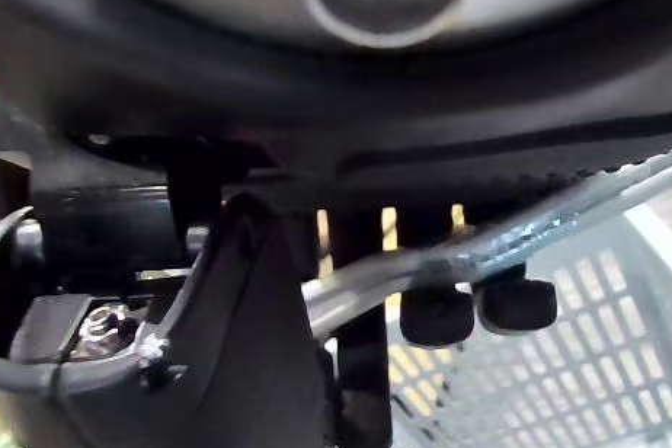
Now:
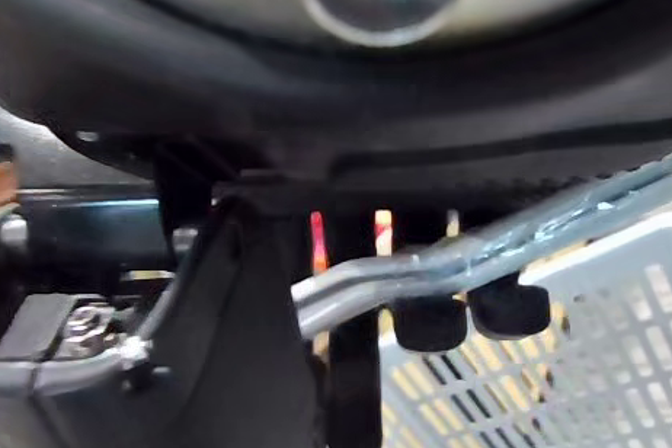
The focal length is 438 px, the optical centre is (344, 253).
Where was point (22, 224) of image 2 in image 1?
moved
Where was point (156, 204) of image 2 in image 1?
moved
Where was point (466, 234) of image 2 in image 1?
moved
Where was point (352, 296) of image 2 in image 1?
moved
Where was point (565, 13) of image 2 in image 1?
on the gripper
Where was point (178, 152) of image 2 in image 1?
on the gripper
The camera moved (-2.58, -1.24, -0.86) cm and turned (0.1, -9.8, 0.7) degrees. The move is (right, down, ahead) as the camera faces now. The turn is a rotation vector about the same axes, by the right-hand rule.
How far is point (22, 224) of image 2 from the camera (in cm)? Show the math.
Match in image 1: it moved, so can't triangulate
Depth ≈ 6.1 cm
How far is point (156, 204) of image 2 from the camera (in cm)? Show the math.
Match in image 1: it moved, so can't triangulate
Depth ≈ 6.1 cm
